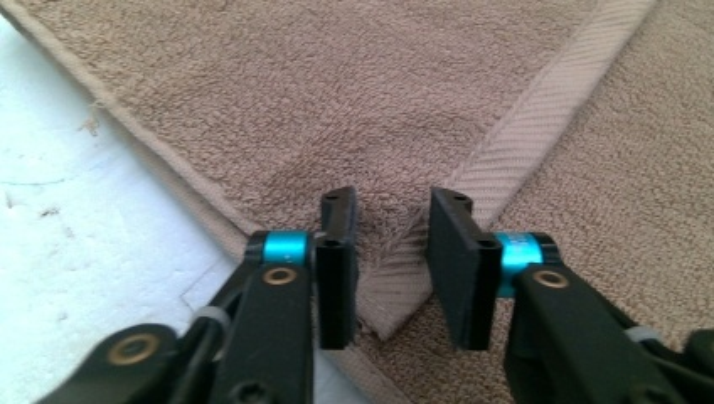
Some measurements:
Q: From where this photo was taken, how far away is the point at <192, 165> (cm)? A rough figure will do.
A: 10 cm
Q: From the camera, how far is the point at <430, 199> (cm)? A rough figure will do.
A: 10 cm
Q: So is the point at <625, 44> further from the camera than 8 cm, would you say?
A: Yep
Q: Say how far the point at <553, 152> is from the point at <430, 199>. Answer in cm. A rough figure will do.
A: 5 cm
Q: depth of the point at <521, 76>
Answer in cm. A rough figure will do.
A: 14 cm
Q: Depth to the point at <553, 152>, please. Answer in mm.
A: 120 mm
